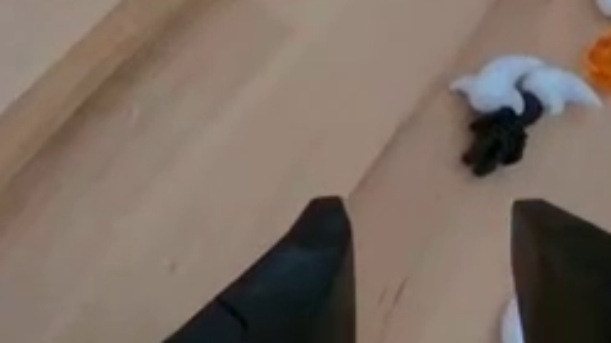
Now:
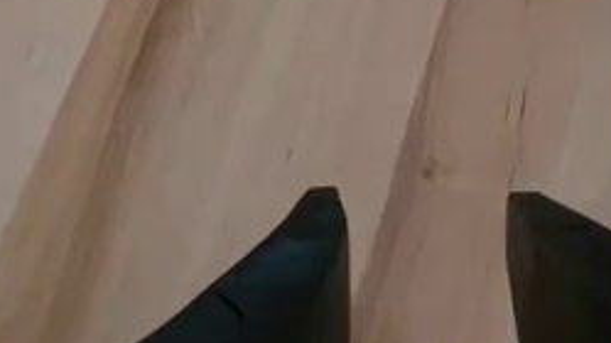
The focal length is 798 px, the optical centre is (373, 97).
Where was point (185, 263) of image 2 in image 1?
[31, 338]
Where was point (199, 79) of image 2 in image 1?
[116, 164]
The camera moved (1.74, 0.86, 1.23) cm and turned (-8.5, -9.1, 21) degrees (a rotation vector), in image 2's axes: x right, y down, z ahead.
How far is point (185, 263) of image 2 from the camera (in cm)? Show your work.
Match in image 1: (31, 338)
Lens distortion: small
Corrected for the turn = (31, 338) rotated by (8.5, 9.1, -21) degrees = (258, 283)
Parallax in x = 258 − 185 = 73 px
Pixels from centre = 258 − 373 = -115 px
Depth = (focal length × move right − pixels from centre × move ahead) ÷ parallax = (798 × 1.74 − (-115) × 1.23) ÷ 73 = (1388.52 − (-141.45)) ÷ 73 = 1529.97 ÷ 73 = 21.0 cm
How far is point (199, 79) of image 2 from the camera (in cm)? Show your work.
Match in image 1: (116, 164)
Lens distortion: small
Corrected for the turn = (116, 164) rotated by (8.5, 9.1, -21) degrees = (267, 109)
Parallax in x = 267 − 199 = 68 px
Pixels from centre = 267 − 373 = -106 px
Depth = (focal length × move right − pixels from centre × move ahead) ÷ parallax = (798 × 1.74 − (-106) × 1.23) ÷ 68 = (1388.52 − (-130.38)) ÷ 68 = 1518.9 ÷ 68 = 22.3 cm
